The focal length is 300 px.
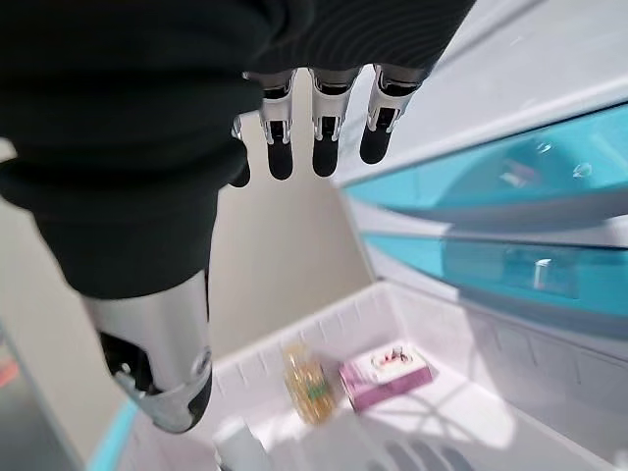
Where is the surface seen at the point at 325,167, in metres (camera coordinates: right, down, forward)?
(0.008, -0.038, 0.162)

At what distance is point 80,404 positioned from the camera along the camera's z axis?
1.998 feet

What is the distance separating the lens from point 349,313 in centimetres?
44.3

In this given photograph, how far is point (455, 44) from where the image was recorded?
8.14 inches

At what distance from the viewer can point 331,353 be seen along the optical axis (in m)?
0.43

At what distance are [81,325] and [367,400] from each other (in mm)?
562

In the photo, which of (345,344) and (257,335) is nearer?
(345,344)

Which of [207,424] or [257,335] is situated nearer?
[207,424]

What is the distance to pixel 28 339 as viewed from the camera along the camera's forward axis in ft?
1.87

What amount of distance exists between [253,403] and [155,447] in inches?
4.69

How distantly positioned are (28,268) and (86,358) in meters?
0.20

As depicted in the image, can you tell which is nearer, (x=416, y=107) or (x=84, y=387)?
(x=416, y=107)

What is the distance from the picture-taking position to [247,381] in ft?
1.34

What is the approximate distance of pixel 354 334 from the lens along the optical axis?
1.447 ft

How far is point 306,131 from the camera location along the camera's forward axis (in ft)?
2.25

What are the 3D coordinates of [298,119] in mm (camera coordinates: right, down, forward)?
(-24, -267, 678)

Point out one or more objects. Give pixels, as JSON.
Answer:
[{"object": "pink box", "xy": [385, 373]}]

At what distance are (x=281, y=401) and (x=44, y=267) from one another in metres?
0.51
